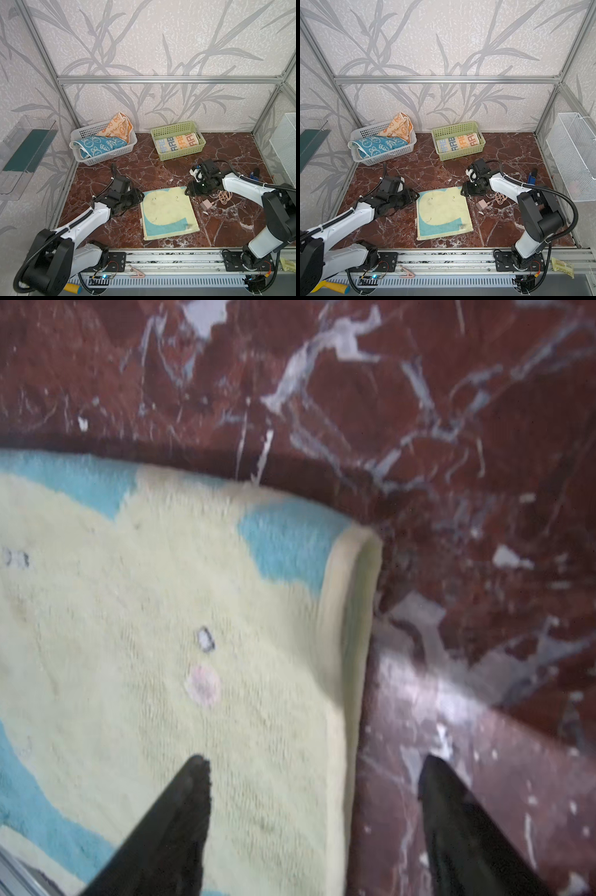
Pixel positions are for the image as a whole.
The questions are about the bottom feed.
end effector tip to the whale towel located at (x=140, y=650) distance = 10.4 centimeters
